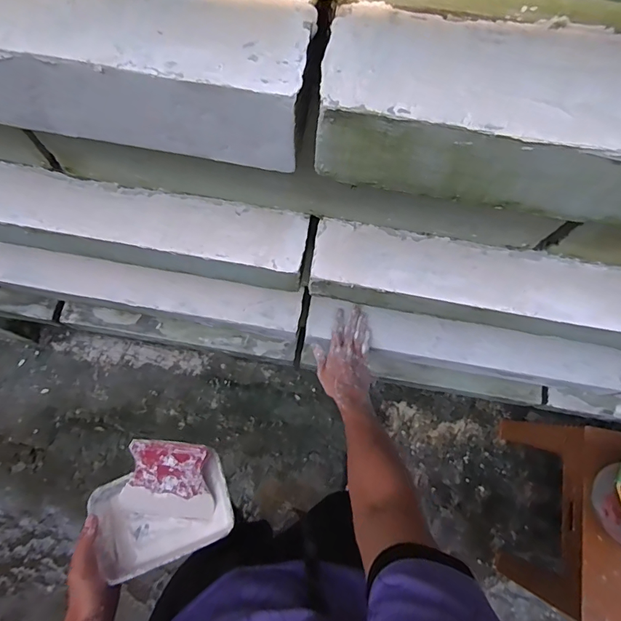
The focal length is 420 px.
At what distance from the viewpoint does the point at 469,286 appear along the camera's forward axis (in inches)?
20.29

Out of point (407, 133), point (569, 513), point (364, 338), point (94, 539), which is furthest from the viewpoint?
point (569, 513)

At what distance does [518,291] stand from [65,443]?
149.9cm

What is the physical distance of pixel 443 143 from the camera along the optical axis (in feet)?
0.872

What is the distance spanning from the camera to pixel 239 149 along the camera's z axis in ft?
1.005

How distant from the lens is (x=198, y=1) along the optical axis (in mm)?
275

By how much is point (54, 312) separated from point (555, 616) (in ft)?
5.786

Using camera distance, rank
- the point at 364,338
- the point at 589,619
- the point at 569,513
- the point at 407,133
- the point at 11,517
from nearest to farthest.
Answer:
the point at 407,133 → the point at 364,338 → the point at 589,619 → the point at 569,513 → the point at 11,517

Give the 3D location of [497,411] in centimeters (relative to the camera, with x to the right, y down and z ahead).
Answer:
(67.9, 36.5, 153.1)

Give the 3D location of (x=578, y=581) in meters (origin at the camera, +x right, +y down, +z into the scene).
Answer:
(0.628, 0.634, 0.989)

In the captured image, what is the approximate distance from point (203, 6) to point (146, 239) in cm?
31.1

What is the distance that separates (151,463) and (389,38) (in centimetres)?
52.3

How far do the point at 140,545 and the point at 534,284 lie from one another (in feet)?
1.976

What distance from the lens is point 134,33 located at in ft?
0.864

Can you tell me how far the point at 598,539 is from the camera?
101.0 centimetres

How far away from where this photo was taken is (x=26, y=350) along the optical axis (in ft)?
4.881

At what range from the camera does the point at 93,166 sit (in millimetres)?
530

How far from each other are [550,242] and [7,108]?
561 mm

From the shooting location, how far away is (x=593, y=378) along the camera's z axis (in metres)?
0.786

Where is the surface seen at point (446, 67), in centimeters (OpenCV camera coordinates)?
(8.4, -15.1, 26.2)

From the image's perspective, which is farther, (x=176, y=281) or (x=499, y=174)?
(x=176, y=281)

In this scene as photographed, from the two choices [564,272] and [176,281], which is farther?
[176,281]

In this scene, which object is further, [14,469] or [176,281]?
[14,469]
